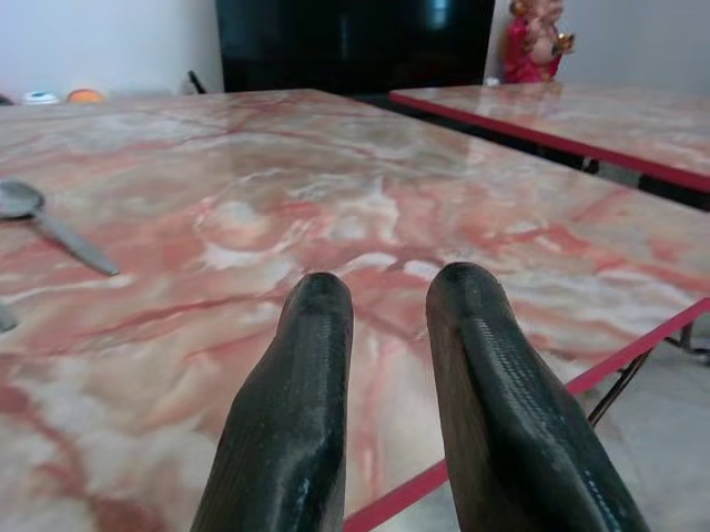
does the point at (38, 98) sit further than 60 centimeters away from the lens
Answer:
Yes.
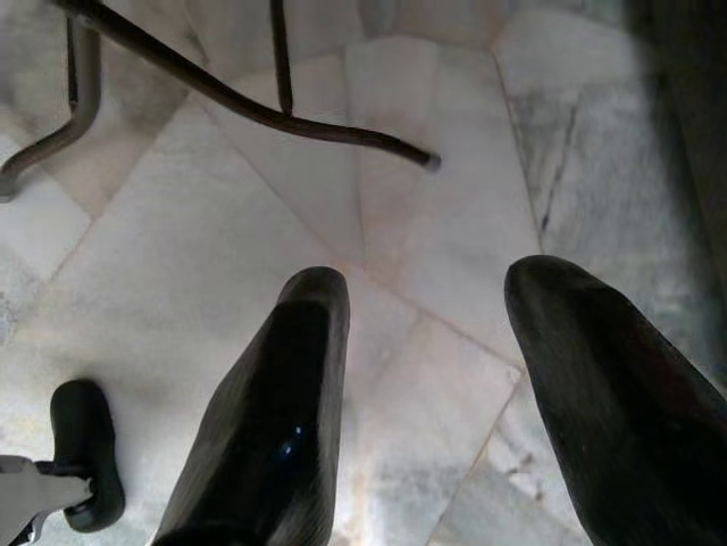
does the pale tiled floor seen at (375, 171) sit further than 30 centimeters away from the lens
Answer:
Yes.
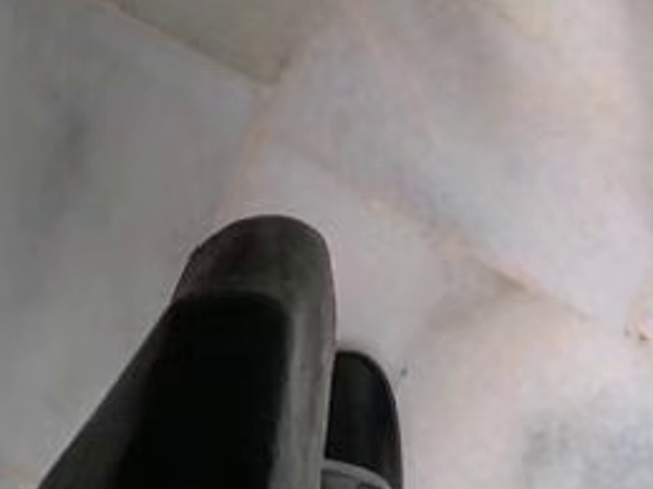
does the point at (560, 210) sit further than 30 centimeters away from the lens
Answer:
Yes.
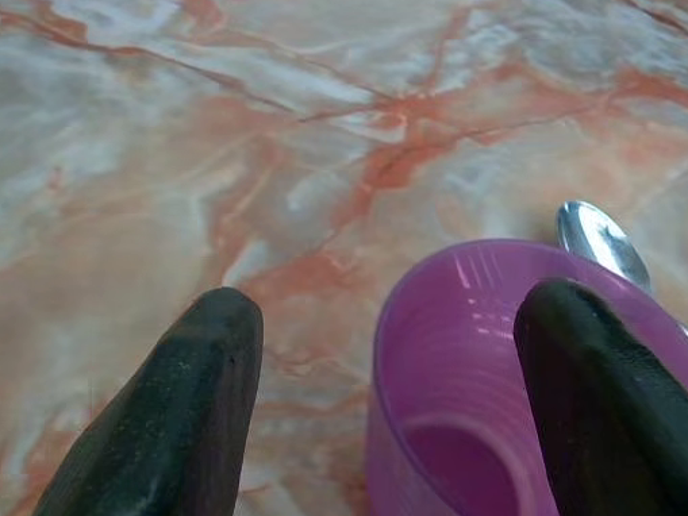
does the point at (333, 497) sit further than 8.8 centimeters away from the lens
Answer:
Yes.
